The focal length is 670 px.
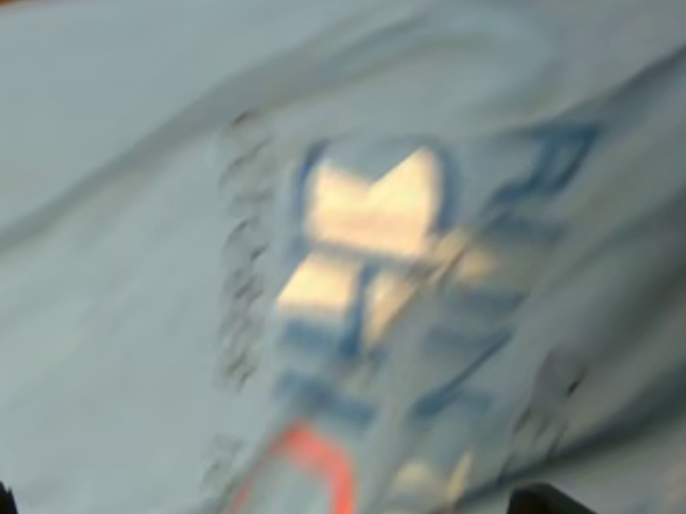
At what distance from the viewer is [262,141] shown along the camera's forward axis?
249mm

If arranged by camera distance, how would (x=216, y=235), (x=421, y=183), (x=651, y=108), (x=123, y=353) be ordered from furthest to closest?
(x=123, y=353) > (x=216, y=235) > (x=421, y=183) > (x=651, y=108)

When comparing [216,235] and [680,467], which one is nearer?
[680,467]

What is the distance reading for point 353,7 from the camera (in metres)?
0.232

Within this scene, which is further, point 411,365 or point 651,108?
point 411,365

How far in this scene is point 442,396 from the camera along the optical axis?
237 millimetres

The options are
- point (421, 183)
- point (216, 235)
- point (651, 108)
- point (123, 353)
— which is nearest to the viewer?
point (651, 108)

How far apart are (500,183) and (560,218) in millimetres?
21

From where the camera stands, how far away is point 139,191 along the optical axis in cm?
26.8

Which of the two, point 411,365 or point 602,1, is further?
point 411,365

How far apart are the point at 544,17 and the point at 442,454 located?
14.6 cm

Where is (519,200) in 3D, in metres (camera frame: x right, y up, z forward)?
(0.054, 0.018, 0.220)

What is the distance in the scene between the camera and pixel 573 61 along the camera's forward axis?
0.210 meters

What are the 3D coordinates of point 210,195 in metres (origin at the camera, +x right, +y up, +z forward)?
(-0.052, 0.024, 0.259)

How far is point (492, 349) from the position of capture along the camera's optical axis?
230 mm

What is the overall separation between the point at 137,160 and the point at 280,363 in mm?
101

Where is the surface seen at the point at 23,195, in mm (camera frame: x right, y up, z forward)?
(-145, 28, 290)

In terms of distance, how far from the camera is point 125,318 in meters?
0.279

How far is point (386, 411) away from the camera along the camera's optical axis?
0.801ft

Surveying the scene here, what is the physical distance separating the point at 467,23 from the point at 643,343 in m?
0.112

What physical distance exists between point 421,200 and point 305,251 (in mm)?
46

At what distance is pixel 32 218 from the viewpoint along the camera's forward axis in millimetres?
290

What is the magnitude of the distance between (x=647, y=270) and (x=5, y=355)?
0.274 m
